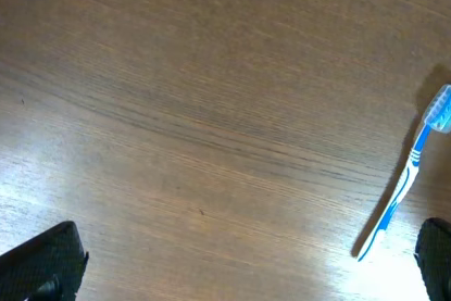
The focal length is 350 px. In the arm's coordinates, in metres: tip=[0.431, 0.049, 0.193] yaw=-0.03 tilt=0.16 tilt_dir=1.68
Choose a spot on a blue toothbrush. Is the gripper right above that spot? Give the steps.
Blue toothbrush: pixel (447, 107)
Where the gripper would land: (258, 83)
Error right in the image ≈ 0.148 m
Error up in the image ≈ -0.014 m
Image right, in the arm's axes = (cos(yaw), sin(yaw)) = (cos(-0.03), sin(-0.03)) = (1.000, -0.030)
Image up, in the arm's axes = (-sin(yaw), cos(yaw)) = (0.030, 1.000)
Move = error right · image right + error up · image up = 0.148 · (1.000, -0.030) + (-0.014) · (0.030, 1.000) = (0.148, -0.018) m
Goal = tip + move = (0.431, 0.049) + (0.148, -0.018) = (0.579, 0.031) m
Length of the move = √(0.148² + (-0.018)²) = 0.149 m
Lined up (within 0.02 m)? 0.149 ≥ 0.02, so no
